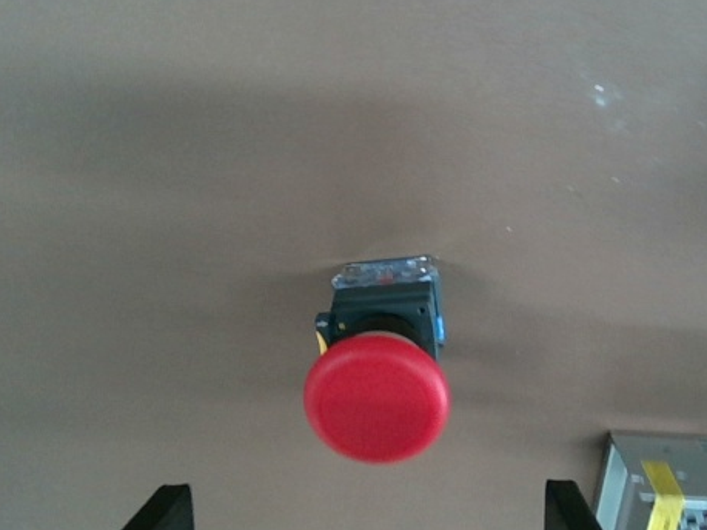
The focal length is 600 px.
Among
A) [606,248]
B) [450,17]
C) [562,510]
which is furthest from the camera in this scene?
[606,248]

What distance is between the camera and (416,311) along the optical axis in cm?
18.4

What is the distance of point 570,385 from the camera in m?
0.230

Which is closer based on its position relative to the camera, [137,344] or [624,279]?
[624,279]

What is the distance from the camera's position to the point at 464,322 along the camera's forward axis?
8.86 inches

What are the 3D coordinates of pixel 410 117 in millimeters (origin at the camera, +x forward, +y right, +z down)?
(201, 20, -50)

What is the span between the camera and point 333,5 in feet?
0.630

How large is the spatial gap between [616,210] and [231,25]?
0.476 feet

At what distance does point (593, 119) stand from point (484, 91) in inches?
1.51

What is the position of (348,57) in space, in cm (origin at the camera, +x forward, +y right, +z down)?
(19.7, -0.1, -6.8)

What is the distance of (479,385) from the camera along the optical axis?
0.234 metres

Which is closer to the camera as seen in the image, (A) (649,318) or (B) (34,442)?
(A) (649,318)

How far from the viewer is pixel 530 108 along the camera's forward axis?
0.643ft

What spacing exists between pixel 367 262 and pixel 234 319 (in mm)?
57

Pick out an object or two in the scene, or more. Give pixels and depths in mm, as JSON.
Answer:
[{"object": "red button", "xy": [376, 396], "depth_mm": 154}]

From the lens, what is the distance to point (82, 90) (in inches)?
8.25

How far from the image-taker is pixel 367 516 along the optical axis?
26.2 cm

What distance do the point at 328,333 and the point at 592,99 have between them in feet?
0.381
